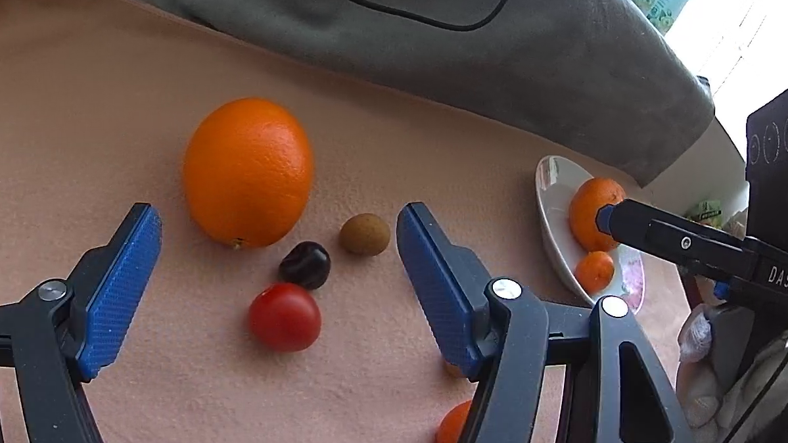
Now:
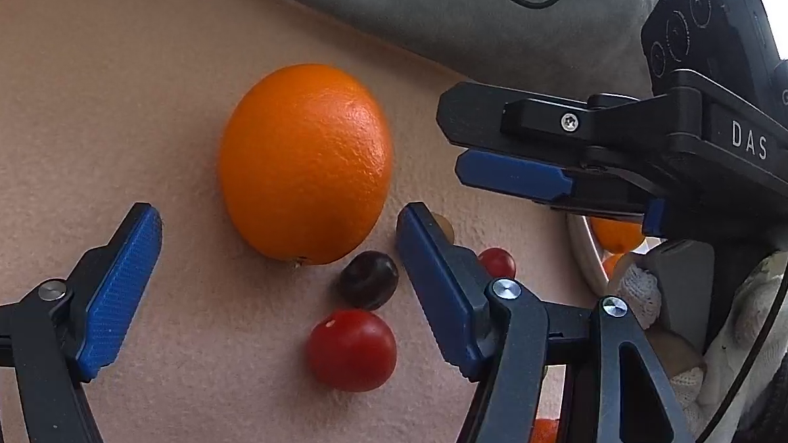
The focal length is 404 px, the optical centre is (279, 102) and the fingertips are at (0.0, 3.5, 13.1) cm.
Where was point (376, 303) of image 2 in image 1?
[309, 283]
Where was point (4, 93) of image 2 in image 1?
[30, 128]
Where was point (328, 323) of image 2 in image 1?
[263, 293]
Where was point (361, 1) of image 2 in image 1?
[314, 42]
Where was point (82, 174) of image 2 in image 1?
[86, 183]
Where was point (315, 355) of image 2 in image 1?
[255, 319]
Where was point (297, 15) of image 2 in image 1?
[263, 58]
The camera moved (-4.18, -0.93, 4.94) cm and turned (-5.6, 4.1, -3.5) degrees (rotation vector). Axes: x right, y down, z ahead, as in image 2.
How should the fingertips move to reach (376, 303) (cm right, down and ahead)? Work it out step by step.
Match in image 1: (309, 283)
Lens distortion: too large to triangulate
Estimated depth ≈ 14.4 cm
Right of the camera ≈ 3.9 cm
Down from the camera ≈ 8.0 cm
From the fingertips = (right, down, depth) - fingertips = (3.9, 8.0, 14.4) - (0.0, 3.5, 13.1) = (3.9, 4.5, 1.3) cm
Between the fingers? no
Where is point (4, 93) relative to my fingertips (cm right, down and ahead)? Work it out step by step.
Match in image 1: (30, 128)
Lens distortion: too large to triangulate
Estimated depth ≈ 13.3 cm
Right of the camera ≈ -10.9 cm
Down from the camera ≈ -0.4 cm
From the fingertips = (right, down, depth) - fingertips = (-10.9, -0.4, 13.3) - (0.0, 3.5, 13.1) = (-10.9, -3.9, 0.2) cm
Between the fingers? no
